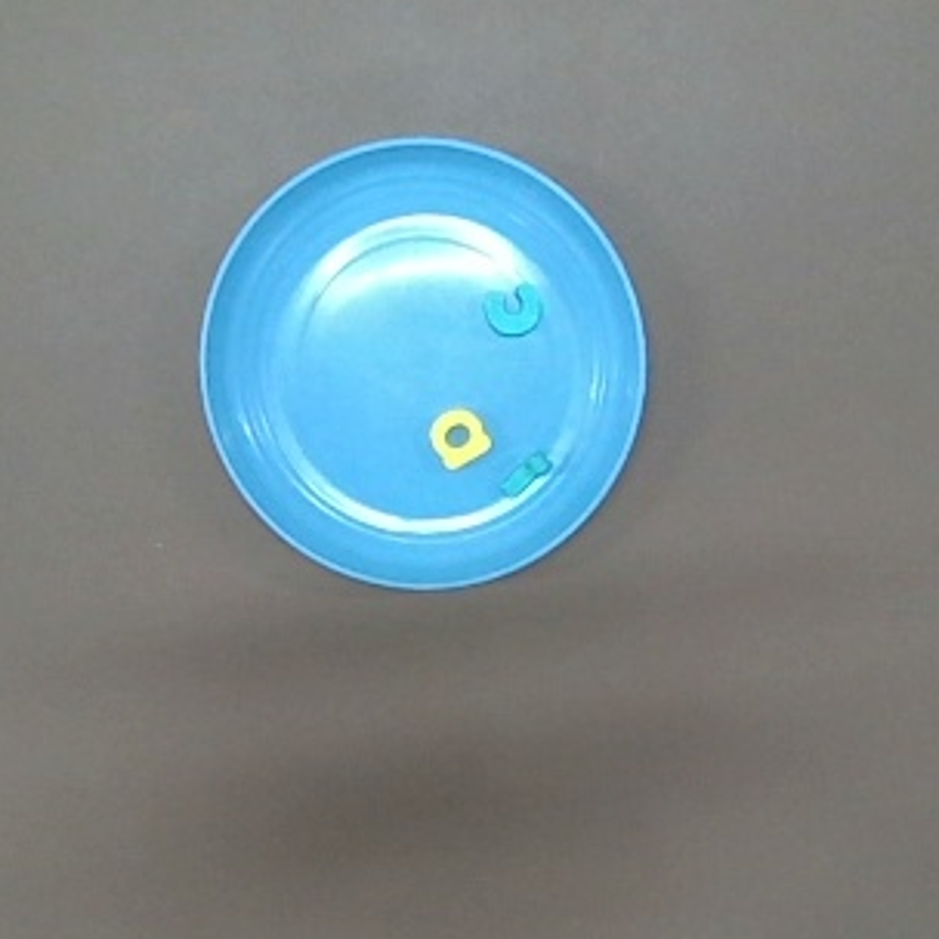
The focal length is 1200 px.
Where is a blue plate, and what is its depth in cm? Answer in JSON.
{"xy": [424, 356], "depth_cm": 54.7}
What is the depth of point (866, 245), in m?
0.55
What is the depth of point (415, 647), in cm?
58.3
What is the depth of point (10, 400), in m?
0.55
